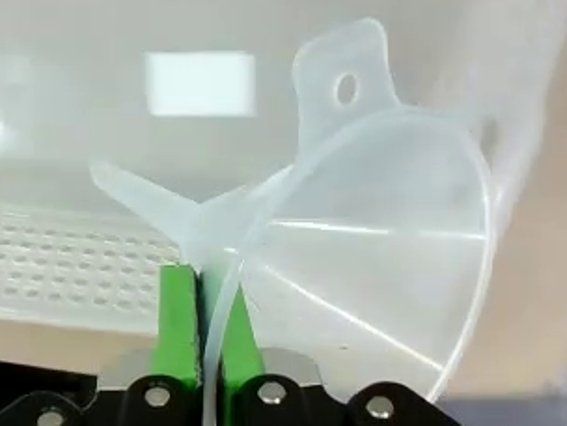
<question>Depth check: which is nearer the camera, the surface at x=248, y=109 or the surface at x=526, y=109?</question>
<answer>the surface at x=526, y=109</answer>
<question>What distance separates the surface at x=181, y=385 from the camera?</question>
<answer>4.2 in</answer>
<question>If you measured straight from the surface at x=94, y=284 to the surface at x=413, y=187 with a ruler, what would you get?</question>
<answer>8.8 in</answer>
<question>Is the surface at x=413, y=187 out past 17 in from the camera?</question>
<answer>no</answer>
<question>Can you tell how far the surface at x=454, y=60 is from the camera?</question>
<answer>13.3 in</answer>
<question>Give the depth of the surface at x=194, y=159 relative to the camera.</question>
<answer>14.3 in</answer>
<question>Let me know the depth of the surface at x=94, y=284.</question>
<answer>13.7 in</answer>
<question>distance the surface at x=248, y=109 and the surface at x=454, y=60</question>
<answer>4.4 in</answer>
